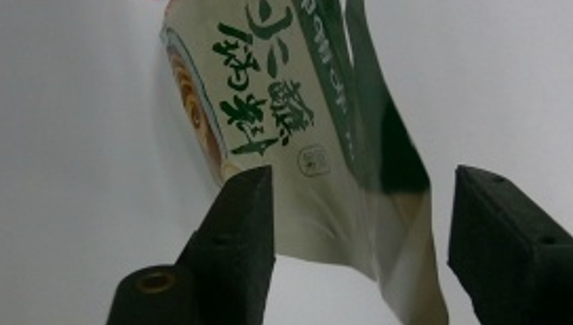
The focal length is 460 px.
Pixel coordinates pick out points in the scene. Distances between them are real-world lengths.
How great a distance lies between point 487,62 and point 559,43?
0.209 ft

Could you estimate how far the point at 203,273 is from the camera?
74 millimetres

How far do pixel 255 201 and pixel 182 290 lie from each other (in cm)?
2.7

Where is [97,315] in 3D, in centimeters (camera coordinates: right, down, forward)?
(-8.9, 7.2, 22.3)

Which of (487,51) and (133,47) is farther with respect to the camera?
(487,51)

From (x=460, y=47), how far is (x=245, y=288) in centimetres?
26.0

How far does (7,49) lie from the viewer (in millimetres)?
231

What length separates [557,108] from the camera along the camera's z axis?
0.979 ft

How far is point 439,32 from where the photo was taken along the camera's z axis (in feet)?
0.936

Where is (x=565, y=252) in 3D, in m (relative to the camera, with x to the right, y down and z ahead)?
(0.042, 0.014, 0.065)

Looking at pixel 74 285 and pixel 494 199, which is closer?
pixel 494 199

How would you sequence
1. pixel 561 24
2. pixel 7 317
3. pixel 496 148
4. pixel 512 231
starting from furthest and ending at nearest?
pixel 561 24 > pixel 496 148 > pixel 7 317 > pixel 512 231

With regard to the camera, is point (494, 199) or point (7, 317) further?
point (7, 317)

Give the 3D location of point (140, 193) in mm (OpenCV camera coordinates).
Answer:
(-72, 15, 235)

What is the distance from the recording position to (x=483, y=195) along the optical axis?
0.276 ft

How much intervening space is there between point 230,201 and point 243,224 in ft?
0.036

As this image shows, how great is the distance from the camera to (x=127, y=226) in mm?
231

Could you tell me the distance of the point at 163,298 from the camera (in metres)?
0.067

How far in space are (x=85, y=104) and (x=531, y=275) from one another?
221 mm

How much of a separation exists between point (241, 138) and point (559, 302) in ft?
0.393

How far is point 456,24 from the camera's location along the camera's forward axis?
289 millimetres

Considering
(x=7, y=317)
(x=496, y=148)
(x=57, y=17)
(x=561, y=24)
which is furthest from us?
(x=561, y=24)

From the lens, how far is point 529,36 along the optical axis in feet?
0.986
